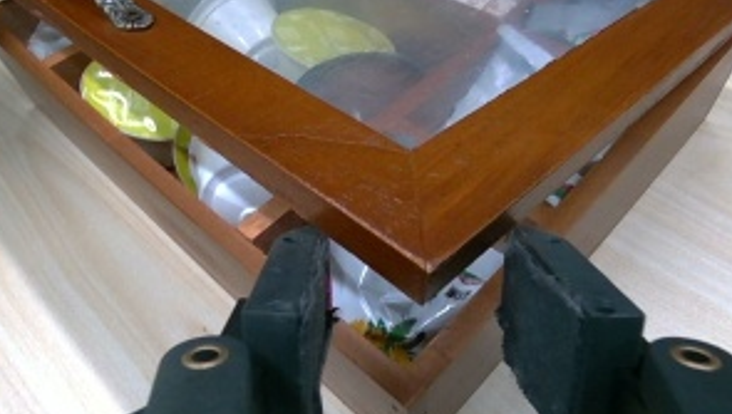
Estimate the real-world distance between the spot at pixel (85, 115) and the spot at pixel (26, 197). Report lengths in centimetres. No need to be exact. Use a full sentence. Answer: A straight line from the spot at pixel (85, 115) to the spot at pixel (26, 197) would be 7 centimetres long.
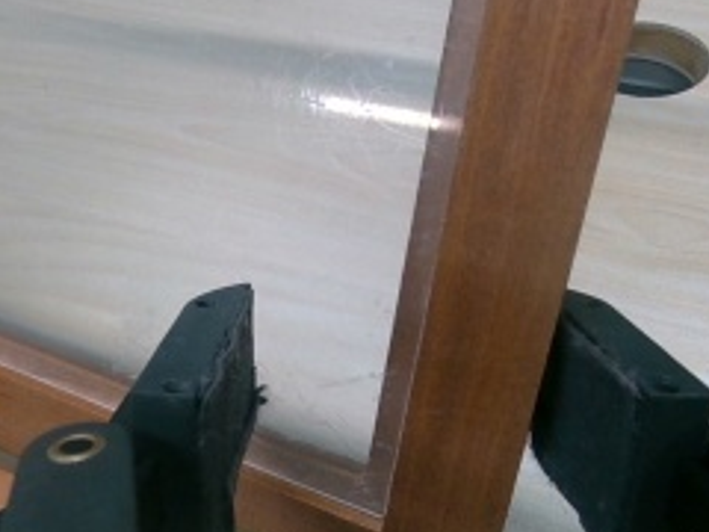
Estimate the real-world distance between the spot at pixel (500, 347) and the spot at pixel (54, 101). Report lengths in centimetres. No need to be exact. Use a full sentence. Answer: A straight line from the spot at pixel (500, 347) to the spot at pixel (54, 101) would be 28 centimetres long.
